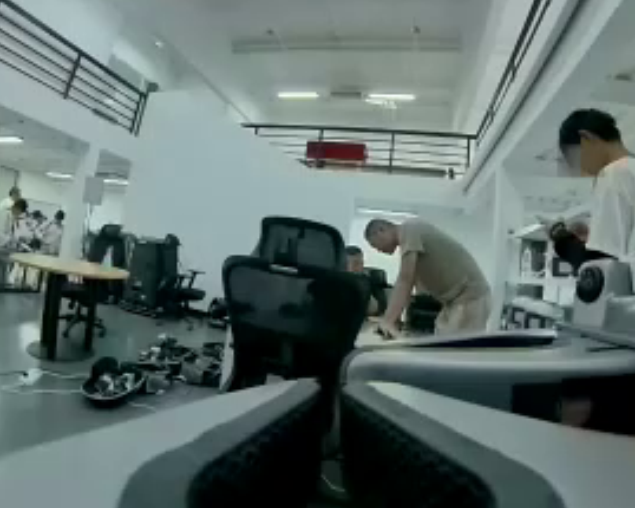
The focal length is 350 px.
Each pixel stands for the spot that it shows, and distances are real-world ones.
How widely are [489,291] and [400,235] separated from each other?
2.236ft

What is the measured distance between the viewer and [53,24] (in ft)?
12.66

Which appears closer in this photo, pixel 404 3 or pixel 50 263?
pixel 50 263

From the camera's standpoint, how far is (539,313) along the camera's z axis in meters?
2.32

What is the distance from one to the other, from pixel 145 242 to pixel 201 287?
3.406ft

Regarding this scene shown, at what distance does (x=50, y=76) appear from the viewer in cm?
392.3

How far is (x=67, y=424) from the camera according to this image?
170.0 centimetres

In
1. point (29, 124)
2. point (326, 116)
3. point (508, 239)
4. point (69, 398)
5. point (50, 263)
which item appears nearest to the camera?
point (69, 398)

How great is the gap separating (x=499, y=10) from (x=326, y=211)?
12.515 ft

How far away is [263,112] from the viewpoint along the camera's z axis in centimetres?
892.8

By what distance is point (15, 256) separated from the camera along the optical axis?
2329mm

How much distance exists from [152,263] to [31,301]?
5.530ft

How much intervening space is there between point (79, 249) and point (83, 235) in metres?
0.23

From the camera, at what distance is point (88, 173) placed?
497.1cm

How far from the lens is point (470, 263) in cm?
216.6

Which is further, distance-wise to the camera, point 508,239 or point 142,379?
point 508,239

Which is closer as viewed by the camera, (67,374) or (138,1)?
(67,374)

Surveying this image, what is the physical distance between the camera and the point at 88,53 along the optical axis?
14.741ft

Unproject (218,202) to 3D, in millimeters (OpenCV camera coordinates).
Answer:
(-1498, -767, 5255)

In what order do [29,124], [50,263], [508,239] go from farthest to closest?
1. [29,124]
2. [508,239]
3. [50,263]

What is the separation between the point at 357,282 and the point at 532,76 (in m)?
2.35

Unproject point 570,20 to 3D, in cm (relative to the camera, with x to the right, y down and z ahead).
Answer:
(150.0, -134.1, 156.7)

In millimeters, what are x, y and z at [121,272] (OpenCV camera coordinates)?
(-1657, 188, 2850)
